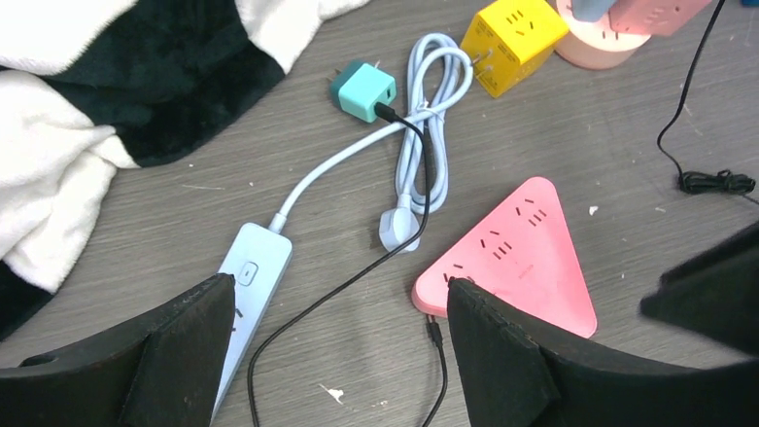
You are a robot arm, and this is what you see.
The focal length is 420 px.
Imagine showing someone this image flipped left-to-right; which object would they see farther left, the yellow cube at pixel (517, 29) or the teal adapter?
the yellow cube
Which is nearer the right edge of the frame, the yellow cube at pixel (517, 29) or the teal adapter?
the yellow cube
